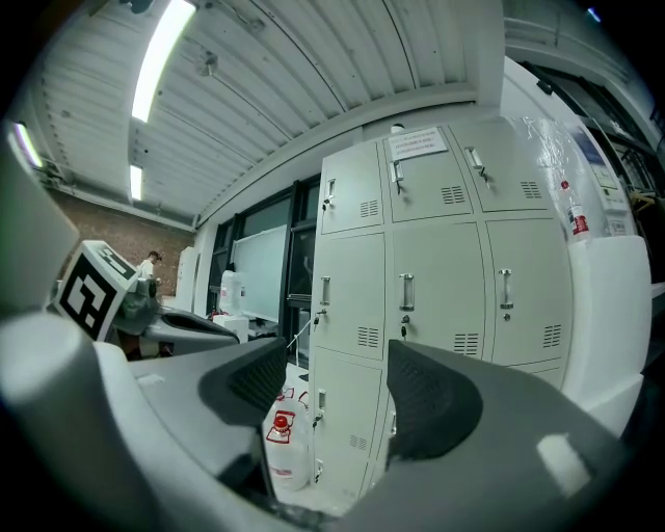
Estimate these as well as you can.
- Compute the depth of the surface at (216,322) in camera coordinates. Report lengths in inches. Just the number.
= 51.6
- Work out how far the locker doors @ (446,260) is from the camera's viewpoint. Report lengths in inches. Just the number.
= 15.6
- Along the viewing direction, how far away is the surface at (443,137)? Report lengths in inches. Just the number.
= 17.1
- When you look at this picture and think about how far things are from the camera, which would you say is nearer, the surface at (395,346) or the surface at (261,328)?
= surface at (395,346)
- Work out how far the surface at (190,294) is from the camera's viewpoint. Report lengths in inches. Just the number.
= 107.0
- Please estimate how far the surface at (327,320) lies from the locker doors @ (446,260). Report lengths in inches. Just the number.
= 17.2
- Along the viewing direction, how far away is the surface at (401,365)? Report lengths in inches. Just the number.
= 3.3
- distance from camera to the surface at (327,320)? Report lengths in inches. Just the number.
= 21.8
